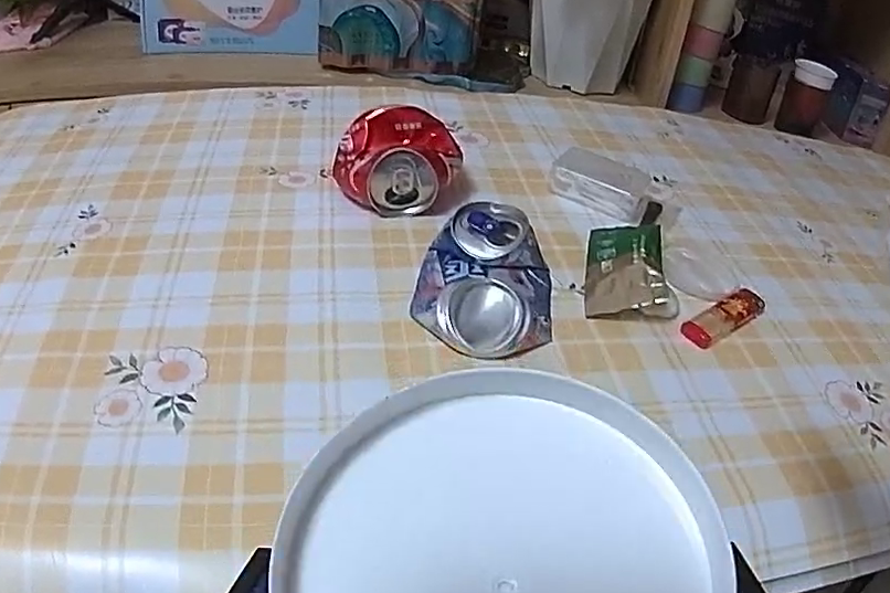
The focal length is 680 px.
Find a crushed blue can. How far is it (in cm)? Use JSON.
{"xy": [480, 300], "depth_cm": 39.9}
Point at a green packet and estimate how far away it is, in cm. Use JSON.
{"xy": [627, 281], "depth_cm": 43.6}
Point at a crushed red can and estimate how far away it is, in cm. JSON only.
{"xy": [400, 156], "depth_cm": 45.8}
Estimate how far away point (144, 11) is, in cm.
76.3
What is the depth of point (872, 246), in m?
0.612
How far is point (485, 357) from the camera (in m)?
0.392
